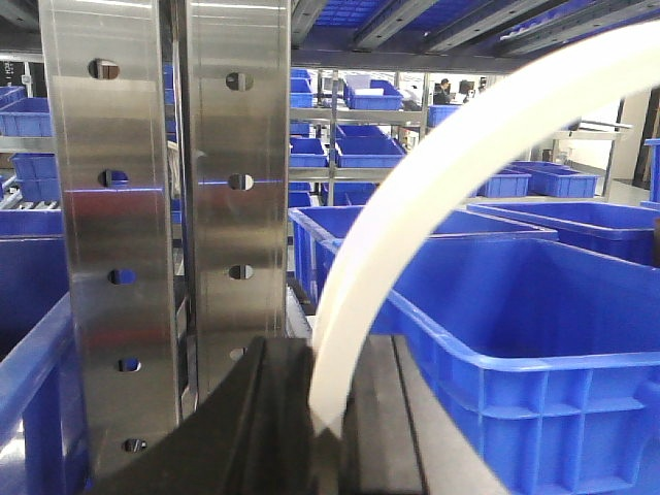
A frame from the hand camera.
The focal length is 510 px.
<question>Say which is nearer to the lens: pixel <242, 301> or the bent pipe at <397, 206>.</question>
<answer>The bent pipe at <397, 206>.</answer>
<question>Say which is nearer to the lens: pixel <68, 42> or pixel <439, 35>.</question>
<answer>Pixel <68, 42>.</answer>
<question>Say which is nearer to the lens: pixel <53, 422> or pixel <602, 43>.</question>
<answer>Pixel <602, 43>.</answer>
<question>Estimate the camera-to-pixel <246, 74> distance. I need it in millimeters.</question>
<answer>241 mm.</answer>
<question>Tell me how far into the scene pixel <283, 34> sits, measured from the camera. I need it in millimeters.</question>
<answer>243 mm.</answer>
